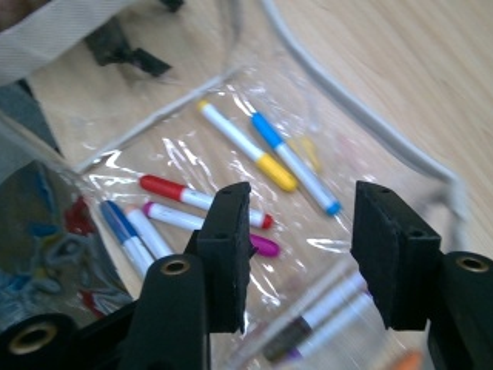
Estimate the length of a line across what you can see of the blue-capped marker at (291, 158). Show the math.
Real size ≈ 13.4 cm
Edges: (253, 113), (336, 212)
Apparent size = √((336 - 253)² + (212 - 113)²) = 129 px
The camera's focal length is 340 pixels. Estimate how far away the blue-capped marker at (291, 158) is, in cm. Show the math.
Depth = focal length × real size / apparent size = 340 × 13.4 / 129 = 35.3 cm
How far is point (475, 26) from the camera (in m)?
0.43
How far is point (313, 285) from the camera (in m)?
0.31
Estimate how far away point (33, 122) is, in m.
0.35
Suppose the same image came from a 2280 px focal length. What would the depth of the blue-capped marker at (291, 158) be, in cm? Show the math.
Depth = focal length × real size / apparent size = 2280 × 13.4 / 129 = 236.8 cm
